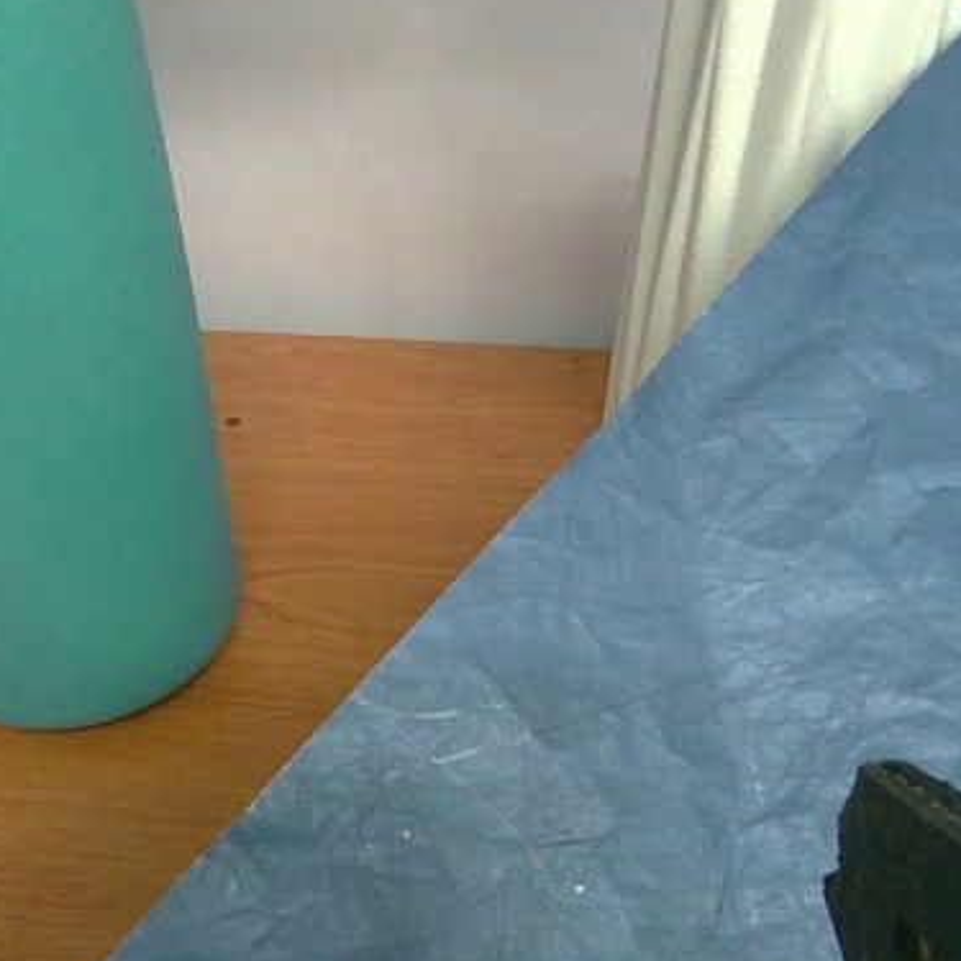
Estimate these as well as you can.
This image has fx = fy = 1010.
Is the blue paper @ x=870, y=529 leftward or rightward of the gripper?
Right
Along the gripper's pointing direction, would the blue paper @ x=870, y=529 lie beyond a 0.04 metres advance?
Yep
